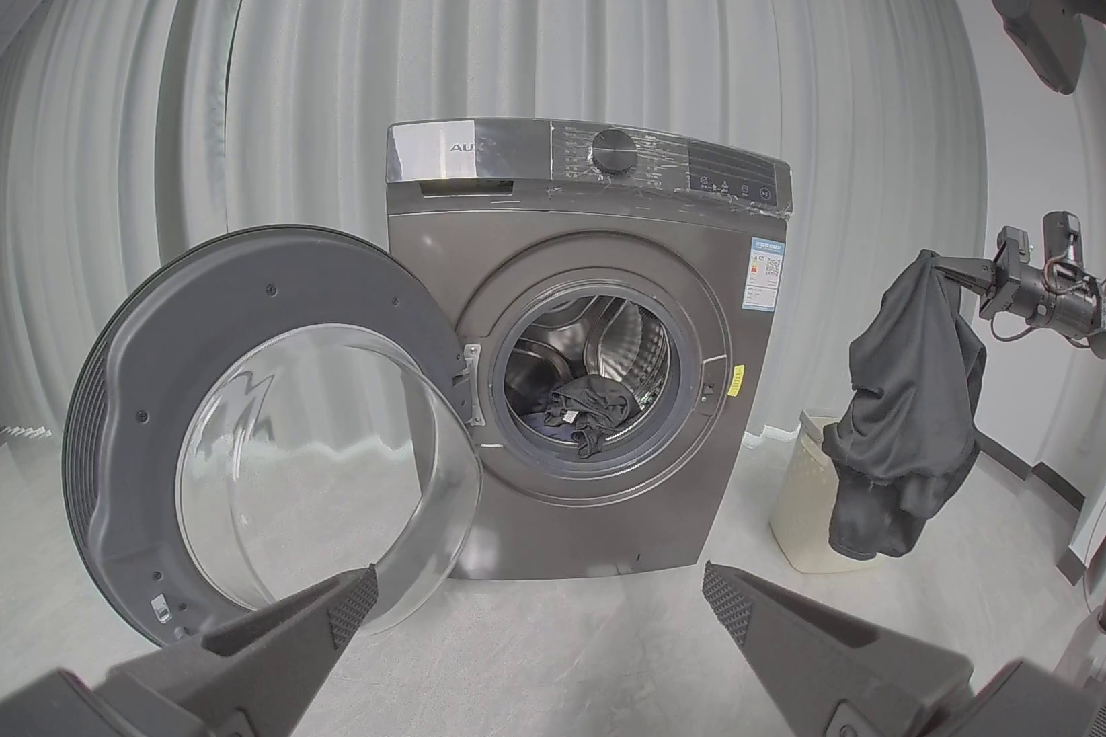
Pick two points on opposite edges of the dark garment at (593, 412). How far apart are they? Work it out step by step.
Actual span: about 13.7 cm
Endpoints: (563, 383), (611, 430)
Apparent span = sqrt((611 - 563)^2 + (430 - 383)^2) = 67 px
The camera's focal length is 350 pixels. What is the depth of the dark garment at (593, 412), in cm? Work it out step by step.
Distance = focal length * actual span / apparent span = 350 * 13.7 / 67 = 71.6 cm
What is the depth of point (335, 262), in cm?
26.5
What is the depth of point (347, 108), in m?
0.73
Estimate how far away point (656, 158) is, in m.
0.40
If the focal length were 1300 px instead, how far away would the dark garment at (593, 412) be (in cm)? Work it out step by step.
Distance = focal length * actual span / apparent span = 1300 * 13.7 / 67 = 265.8 cm
